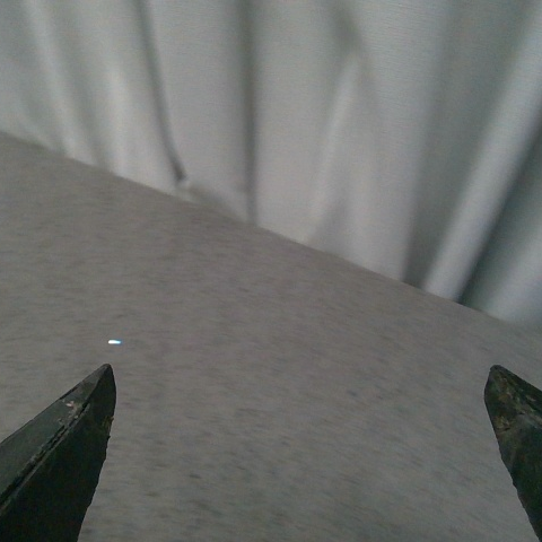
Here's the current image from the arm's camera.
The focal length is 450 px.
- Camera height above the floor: 28.0 centimetres
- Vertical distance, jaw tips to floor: 20.0 centimetres
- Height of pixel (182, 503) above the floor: 0.0 centimetres
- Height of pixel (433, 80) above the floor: 19.9 centimetres
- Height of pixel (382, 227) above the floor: 7.4 centimetres
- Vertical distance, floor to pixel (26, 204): 1.6 centimetres
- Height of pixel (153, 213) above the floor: 1.7 centimetres
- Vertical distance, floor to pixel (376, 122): 16.9 centimetres
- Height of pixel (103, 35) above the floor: 19.4 centimetres
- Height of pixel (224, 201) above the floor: 6.7 centimetres
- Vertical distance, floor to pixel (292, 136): 14.1 centimetres
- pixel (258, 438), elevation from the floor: 0.0 centimetres
